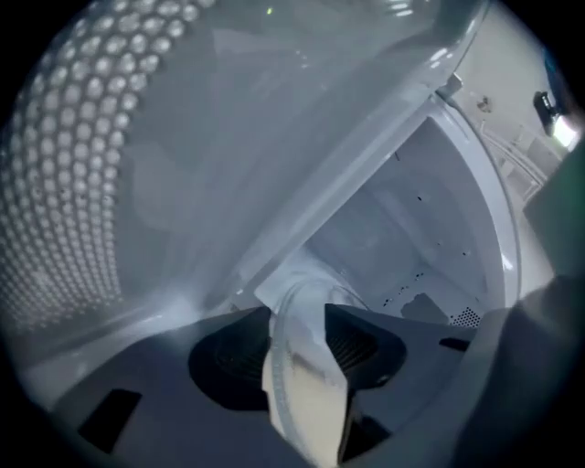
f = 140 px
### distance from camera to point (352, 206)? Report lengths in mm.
300

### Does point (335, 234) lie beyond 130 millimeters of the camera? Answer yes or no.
Yes.

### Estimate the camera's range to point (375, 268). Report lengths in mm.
316

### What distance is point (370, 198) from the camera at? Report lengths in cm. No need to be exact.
28

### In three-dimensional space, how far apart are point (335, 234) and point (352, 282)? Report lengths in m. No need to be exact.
0.14

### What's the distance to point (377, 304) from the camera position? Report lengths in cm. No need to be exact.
31

